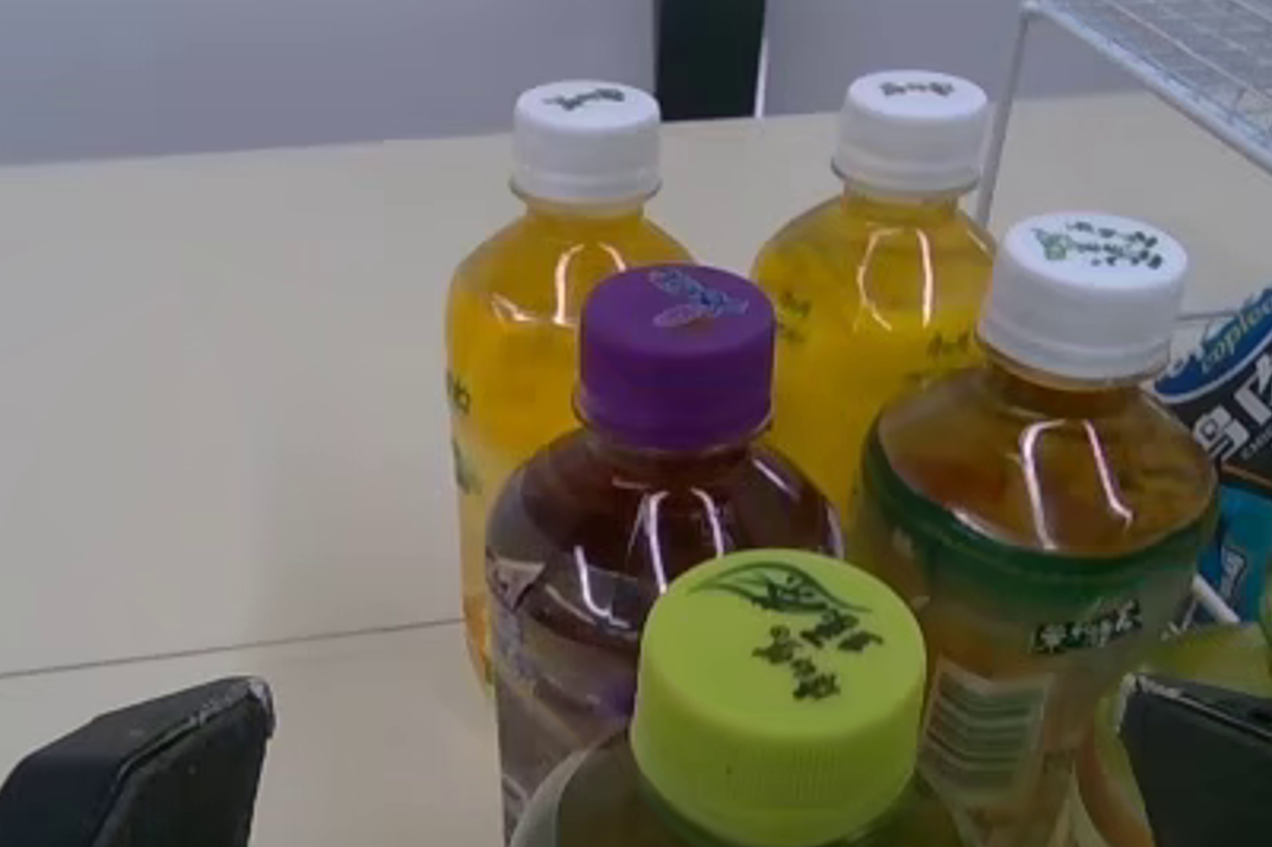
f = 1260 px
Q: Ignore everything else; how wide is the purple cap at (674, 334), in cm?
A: 2.8 centimetres
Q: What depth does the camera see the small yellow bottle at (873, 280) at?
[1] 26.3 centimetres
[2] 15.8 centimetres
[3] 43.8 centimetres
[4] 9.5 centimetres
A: 1
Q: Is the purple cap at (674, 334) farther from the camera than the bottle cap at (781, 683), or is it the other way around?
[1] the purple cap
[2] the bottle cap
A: 1
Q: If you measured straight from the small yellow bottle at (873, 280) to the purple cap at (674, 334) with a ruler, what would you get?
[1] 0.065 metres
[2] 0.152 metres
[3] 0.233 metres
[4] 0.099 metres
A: 4
